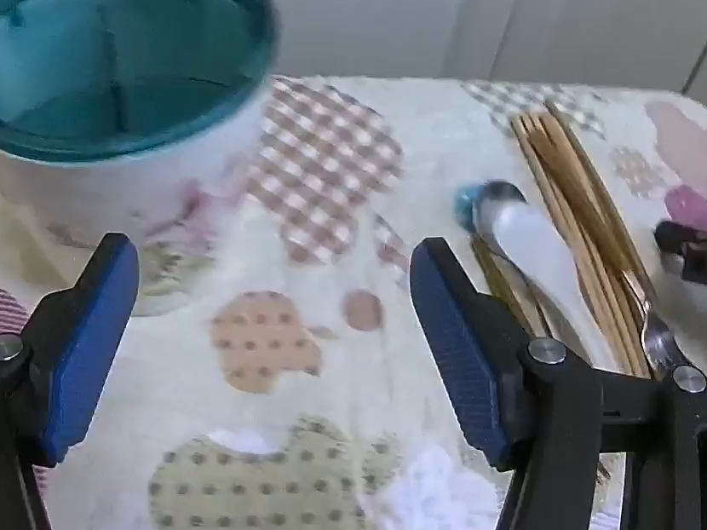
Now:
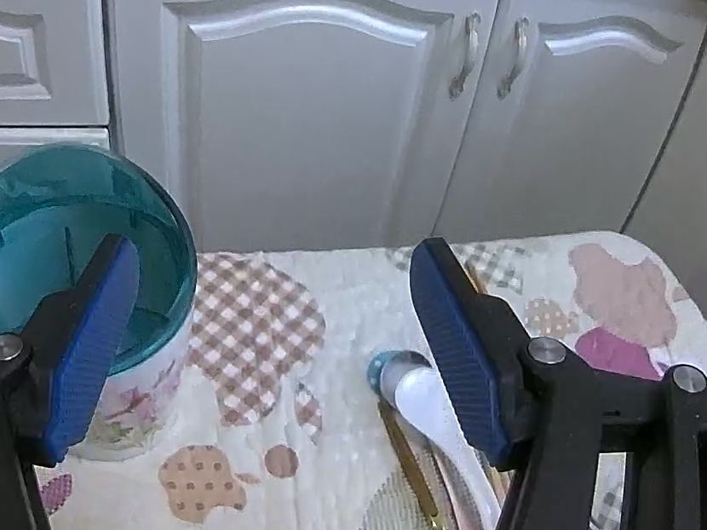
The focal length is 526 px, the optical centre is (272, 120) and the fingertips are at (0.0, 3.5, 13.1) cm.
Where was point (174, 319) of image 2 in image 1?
[249, 82]
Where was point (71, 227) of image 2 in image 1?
[107, 10]
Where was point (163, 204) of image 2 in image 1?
out of view
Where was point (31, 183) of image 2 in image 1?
out of view
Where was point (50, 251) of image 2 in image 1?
[77, 40]
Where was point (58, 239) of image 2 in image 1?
[88, 24]
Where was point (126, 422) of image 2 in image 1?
[174, 244]
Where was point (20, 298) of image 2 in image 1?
[40, 89]
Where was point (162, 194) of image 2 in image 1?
out of view
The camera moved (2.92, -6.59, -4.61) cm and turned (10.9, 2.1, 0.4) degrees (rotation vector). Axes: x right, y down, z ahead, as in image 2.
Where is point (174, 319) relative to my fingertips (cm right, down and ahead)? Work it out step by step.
Same point in image 1: (249, 82)
Lens distortion: too large to triangulate
Estimated depth: about 20.9 cm
Right of the camera: about -4.2 cm
Down from the camera: about 8.4 cm
From the fingertips = (right, down, depth) - fingertips = (-4.2, 8.4, 20.9) - (0.0, 3.5, 13.1) = (-4.2, 4.9, 7.8) cm
Between the fingers? no
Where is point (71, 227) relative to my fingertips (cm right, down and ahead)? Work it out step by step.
Same point in image 1: (107, 10)
Lens distortion: too large to triangulate
Estimated depth: about 26.9 cm
Right of the camera: about -11.0 cm
Down from the camera: about 5.9 cm
From the fingertips = (right, down, depth) - fingertips = (-11.0, 5.9, 26.9) - (0.0, 3.5, 13.1) = (-11.0, 2.4, 13.8) cm
Between the fingers? no
